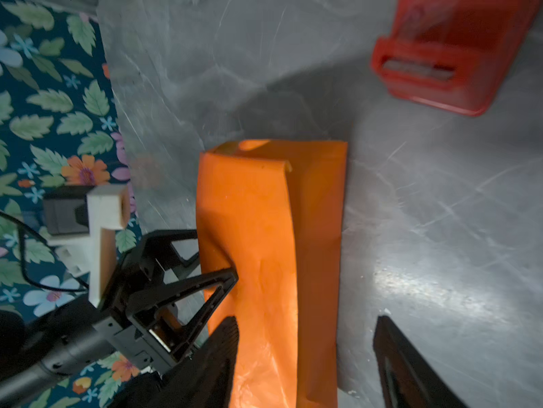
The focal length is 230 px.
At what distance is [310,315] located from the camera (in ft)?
0.594

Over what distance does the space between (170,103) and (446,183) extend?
0.417m

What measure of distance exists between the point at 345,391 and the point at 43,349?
0.905ft

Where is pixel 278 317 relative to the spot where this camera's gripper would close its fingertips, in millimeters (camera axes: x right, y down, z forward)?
(-6, 35, 87)

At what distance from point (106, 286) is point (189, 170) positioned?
0.223 metres

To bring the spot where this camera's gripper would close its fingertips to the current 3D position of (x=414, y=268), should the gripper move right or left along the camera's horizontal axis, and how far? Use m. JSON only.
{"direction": "right", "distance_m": 0.101}

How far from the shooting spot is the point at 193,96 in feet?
1.153

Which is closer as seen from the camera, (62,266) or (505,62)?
(505,62)

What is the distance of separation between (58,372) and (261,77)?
30.2cm

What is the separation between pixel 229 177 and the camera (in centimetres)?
18.2

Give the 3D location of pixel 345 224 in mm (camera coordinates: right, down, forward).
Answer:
(71, 17, 205)

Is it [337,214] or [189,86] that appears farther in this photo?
[189,86]

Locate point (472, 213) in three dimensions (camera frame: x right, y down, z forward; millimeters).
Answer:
(133, 6, 133)

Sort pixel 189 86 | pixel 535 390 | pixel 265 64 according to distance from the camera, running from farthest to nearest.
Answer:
pixel 189 86, pixel 265 64, pixel 535 390

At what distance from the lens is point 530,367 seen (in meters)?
0.126

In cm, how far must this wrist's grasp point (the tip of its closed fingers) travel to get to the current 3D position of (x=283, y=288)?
7.7

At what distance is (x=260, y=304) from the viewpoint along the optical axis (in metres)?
0.196

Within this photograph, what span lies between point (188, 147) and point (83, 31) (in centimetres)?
50.2

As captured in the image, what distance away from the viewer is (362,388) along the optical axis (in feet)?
0.749

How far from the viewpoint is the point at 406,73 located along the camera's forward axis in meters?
0.095

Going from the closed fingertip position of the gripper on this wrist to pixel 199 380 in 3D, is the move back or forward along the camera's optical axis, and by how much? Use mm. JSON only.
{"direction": "back", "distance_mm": 28}

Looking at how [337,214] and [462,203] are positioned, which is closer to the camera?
[462,203]

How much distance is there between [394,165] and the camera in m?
0.163

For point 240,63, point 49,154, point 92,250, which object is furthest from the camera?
point 49,154

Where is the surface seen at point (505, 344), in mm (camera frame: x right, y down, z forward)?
(157, 89, 133)

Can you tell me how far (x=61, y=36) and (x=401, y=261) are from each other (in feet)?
2.743

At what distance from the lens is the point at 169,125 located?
427 millimetres
